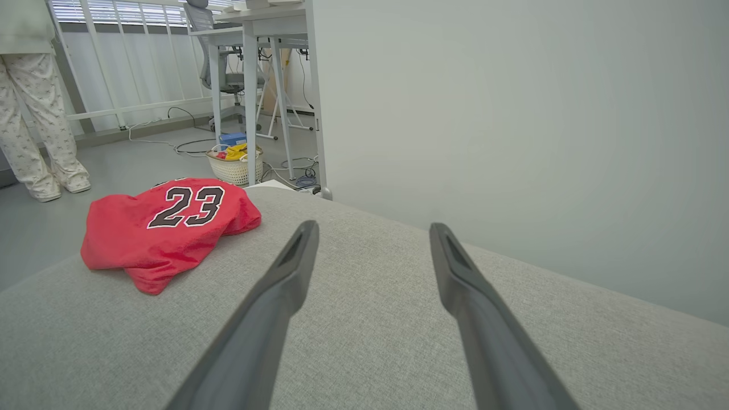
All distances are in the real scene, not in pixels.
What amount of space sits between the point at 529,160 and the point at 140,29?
316.0 centimetres

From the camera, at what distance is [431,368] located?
0.780 feet

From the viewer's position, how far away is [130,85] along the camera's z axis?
2357mm

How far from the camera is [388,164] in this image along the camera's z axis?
0.704 meters

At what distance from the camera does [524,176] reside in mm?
523

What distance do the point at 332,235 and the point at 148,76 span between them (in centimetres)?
300.6

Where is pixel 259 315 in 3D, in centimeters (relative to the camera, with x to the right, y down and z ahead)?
(-2.6, 2.8, 6.9)

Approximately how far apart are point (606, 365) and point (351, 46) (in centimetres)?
68.4

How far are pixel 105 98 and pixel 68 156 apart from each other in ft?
4.178

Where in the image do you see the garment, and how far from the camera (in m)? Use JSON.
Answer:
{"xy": [165, 227], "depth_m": 0.391}

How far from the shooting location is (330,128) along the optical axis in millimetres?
777

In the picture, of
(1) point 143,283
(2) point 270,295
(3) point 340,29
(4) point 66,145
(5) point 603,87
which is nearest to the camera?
(2) point 270,295

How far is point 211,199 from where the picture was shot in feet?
1.430

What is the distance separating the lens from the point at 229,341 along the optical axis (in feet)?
0.202

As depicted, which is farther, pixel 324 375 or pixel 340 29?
pixel 340 29

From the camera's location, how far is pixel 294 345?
25.9 centimetres

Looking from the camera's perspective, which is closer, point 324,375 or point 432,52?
point 324,375

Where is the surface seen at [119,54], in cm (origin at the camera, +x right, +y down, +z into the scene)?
(-203.3, -124.2, 222.8)
